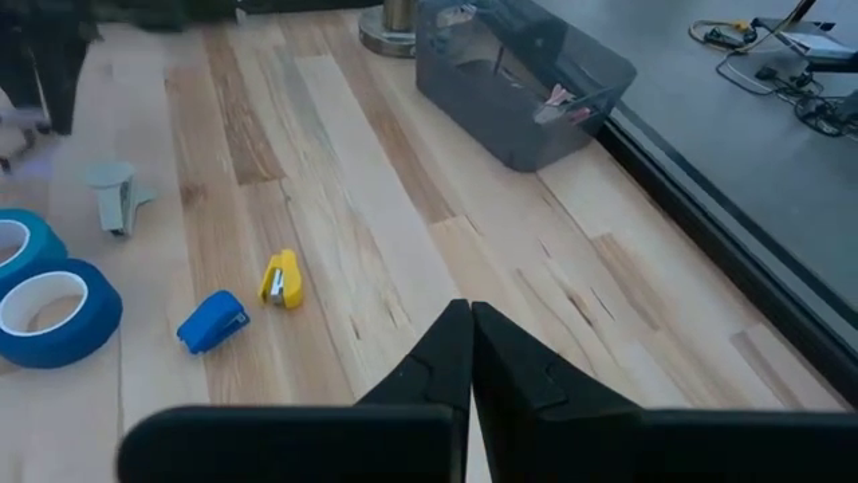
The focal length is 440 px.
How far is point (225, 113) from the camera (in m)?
0.417
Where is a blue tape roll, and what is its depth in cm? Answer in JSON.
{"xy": [48, 281], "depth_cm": 26.6}
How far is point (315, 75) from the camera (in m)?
0.475
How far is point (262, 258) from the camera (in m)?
0.320
